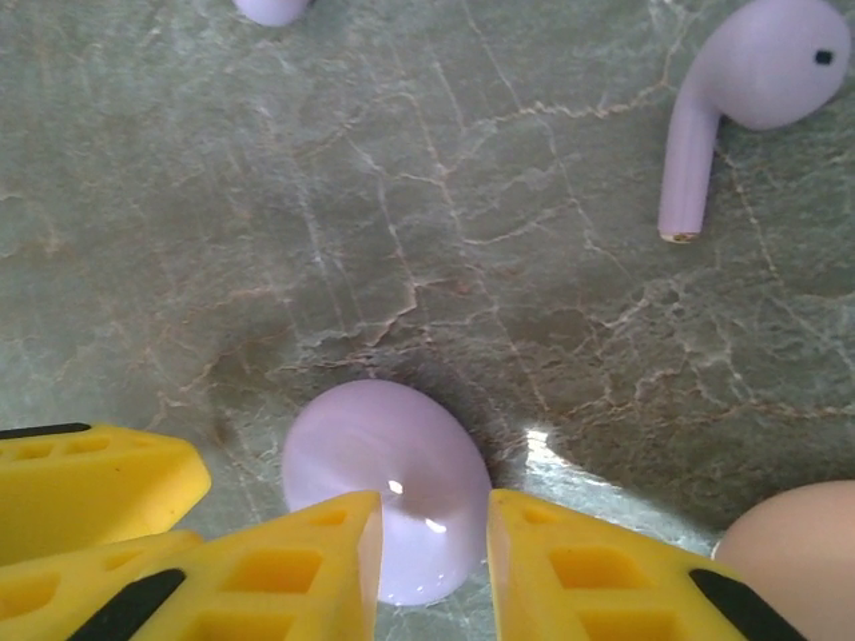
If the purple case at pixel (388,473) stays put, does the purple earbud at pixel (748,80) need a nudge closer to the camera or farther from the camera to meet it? farther
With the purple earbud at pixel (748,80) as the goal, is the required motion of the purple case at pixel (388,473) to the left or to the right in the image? right
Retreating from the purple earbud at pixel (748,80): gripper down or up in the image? down
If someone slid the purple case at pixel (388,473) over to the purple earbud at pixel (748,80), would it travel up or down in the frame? up
